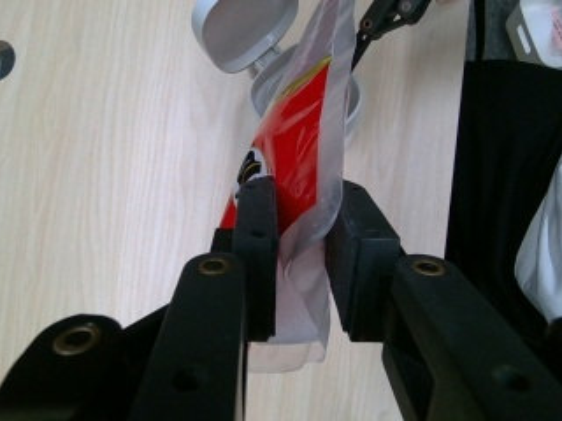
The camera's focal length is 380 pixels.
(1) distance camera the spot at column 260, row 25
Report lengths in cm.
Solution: 25.8 cm
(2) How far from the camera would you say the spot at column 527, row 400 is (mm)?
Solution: 47 mm
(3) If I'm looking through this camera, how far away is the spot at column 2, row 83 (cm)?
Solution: 43.0 cm
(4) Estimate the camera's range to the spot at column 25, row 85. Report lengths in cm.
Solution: 42.6 cm
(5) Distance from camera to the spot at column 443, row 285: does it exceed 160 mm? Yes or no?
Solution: No
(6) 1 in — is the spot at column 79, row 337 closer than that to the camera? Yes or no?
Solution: No
